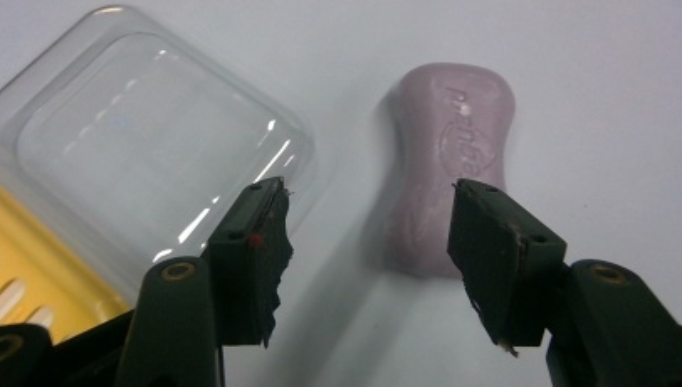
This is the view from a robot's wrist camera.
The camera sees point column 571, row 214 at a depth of 165 millimetres.
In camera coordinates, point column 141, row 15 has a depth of 193 millimetres.
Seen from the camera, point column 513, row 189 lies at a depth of 168 millimetres.
